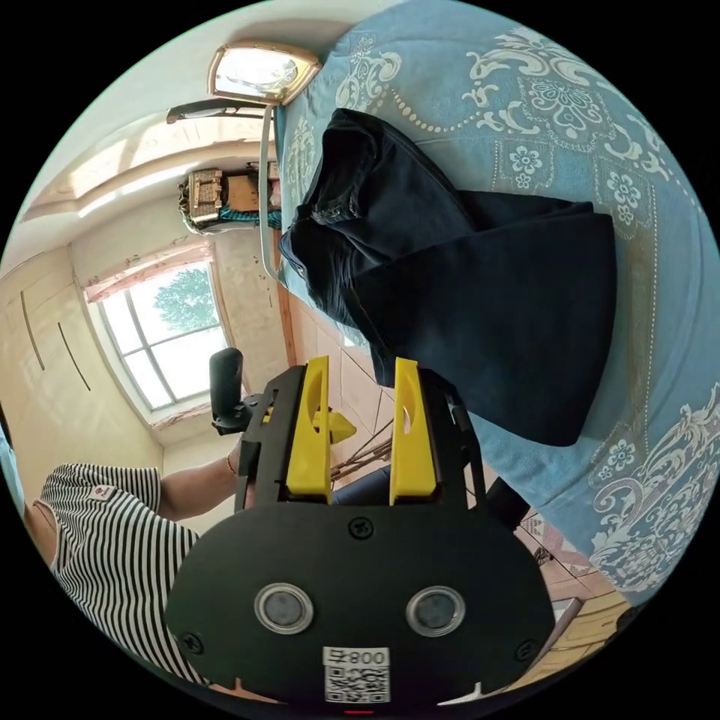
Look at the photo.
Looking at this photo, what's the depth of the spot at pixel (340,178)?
about 39.1cm
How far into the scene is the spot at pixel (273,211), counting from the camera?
about 208.2cm
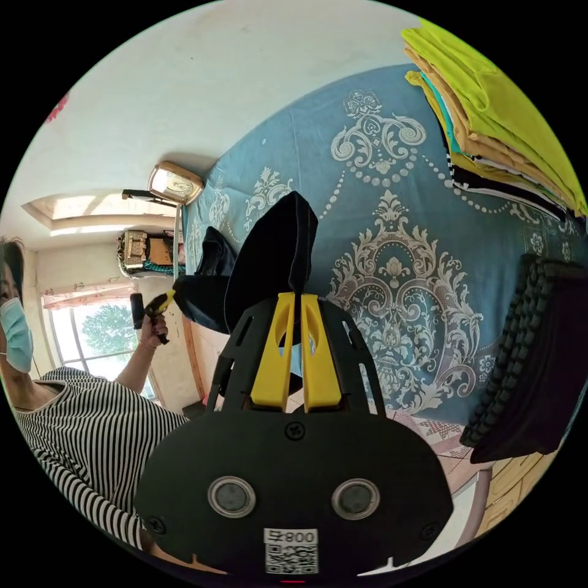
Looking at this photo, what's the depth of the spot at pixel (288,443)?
about 4.3cm
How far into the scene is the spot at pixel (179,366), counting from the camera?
about 383.6cm
